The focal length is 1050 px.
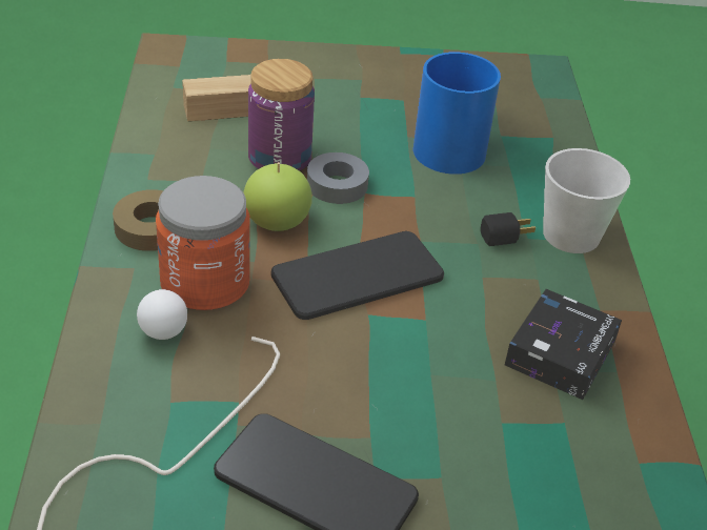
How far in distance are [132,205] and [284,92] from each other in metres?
0.18

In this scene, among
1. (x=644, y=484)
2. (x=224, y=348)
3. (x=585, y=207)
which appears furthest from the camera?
(x=585, y=207)

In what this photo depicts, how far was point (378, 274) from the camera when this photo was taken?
3.233 feet

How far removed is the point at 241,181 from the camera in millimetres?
1092

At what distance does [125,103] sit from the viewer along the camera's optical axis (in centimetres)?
118.5

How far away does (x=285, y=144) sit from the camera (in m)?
1.07

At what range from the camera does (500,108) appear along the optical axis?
1.23m

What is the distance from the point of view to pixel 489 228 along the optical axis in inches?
40.37

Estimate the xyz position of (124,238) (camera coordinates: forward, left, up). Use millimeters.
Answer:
(999, 216, 25)

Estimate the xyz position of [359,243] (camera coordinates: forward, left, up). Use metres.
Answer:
(1.018, -0.006, 0.021)

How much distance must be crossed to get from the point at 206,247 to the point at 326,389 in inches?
6.17

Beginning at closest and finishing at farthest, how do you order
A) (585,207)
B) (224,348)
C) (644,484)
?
(644,484) < (224,348) < (585,207)

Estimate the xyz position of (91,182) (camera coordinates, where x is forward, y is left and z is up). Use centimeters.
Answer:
(246.0, 61.1, 19.2)

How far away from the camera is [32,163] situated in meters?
2.50

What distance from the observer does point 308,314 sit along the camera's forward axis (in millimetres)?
941

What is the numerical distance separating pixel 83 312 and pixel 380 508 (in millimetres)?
327

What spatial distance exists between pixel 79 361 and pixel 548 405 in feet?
1.30

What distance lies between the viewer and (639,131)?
278.3 centimetres

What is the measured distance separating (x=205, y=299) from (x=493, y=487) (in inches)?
11.79

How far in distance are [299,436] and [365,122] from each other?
46.6 centimetres

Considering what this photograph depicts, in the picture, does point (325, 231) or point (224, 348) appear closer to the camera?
point (224, 348)

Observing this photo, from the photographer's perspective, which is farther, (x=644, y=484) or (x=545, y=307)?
(x=545, y=307)

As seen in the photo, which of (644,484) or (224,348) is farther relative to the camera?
(224,348)
